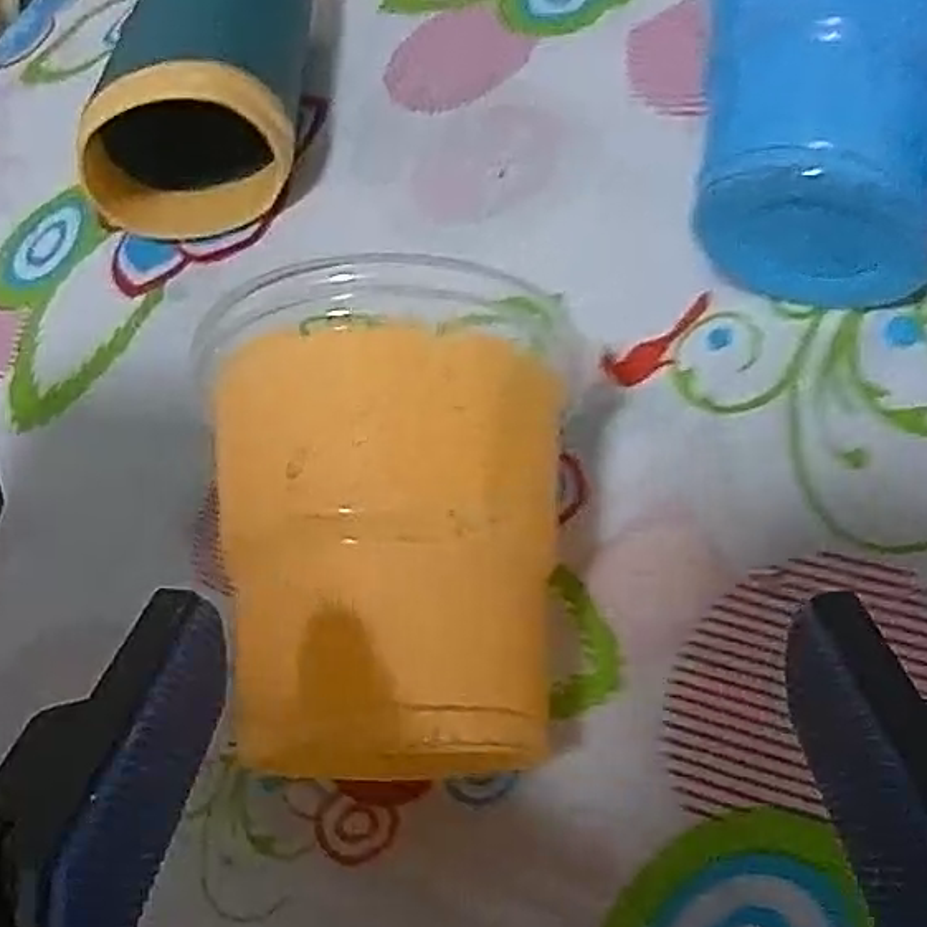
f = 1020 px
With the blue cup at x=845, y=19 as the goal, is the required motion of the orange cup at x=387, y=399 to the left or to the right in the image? right
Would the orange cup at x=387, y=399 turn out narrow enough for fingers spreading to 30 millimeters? no
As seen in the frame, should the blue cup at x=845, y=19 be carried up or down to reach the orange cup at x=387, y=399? down
